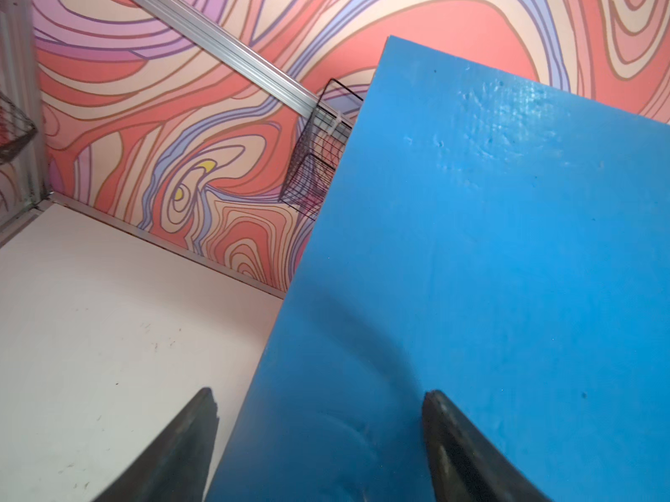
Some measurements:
Straight-line distance, the spot at pixel (519,332) to the spot at pixel (188,366)? Use centimeters.

~57.8 centimeters

How far away does the spot at pixel (161,448) sit from the point where this was shot? Use centimeters.

I'd say 6.6 centimeters.

Tell me how far into the scene the spot at pixel (518,379) sits, measured from the camera. Use centimeters.

11.5 centimeters from the camera.

Now determine: the spot at pixel (519,332) or the spot at pixel (131,181), which is farther from the camera?

The spot at pixel (131,181) lies farther out.

Between the spot at pixel (188,366) and the spot at pixel (401,467), what's closest to the camera?

The spot at pixel (401,467) is the nearer one.

What's the camera depth reading for the spot at pixel (441,92)? Use centimeters.

I'd say 15.0 centimeters.

